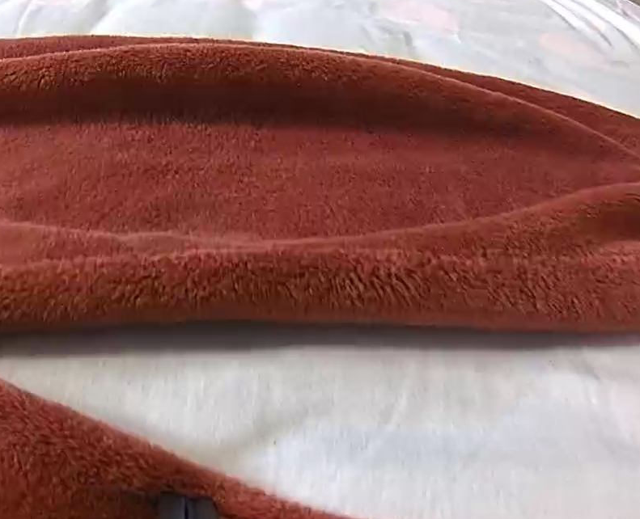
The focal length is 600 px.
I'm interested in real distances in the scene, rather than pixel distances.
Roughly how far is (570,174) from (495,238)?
10.0 cm

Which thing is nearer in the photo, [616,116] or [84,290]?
[84,290]

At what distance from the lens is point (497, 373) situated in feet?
0.64

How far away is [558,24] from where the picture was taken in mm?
574

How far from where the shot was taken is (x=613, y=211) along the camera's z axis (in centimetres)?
22.8

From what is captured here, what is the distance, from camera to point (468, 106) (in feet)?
0.93

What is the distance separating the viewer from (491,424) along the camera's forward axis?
18.1 cm

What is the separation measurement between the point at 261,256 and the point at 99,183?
0.08m

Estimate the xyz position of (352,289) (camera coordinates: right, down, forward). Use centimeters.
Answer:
(1.0, 0.9, 19.0)

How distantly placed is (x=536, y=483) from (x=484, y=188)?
132 mm

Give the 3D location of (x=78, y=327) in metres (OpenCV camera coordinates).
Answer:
(-0.077, 0.021, 0.182)

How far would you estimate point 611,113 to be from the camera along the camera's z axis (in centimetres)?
32.1

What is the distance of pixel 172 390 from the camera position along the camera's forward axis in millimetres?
171

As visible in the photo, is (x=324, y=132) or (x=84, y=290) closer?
(x=84, y=290)

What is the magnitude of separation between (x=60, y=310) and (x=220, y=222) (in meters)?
0.07

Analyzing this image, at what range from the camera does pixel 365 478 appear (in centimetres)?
15.9

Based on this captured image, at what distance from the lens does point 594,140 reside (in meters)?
0.29

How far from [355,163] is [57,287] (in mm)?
138

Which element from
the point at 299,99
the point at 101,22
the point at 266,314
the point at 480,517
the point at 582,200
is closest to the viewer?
the point at 480,517

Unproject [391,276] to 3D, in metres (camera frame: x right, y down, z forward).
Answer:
(0.023, 0.005, 0.192)

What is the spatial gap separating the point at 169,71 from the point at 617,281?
8.14 inches

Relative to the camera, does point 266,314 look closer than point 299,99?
Yes

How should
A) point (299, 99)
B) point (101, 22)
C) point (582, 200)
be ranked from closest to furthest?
point (582, 200)
point (299, 99)
point (101, 22)
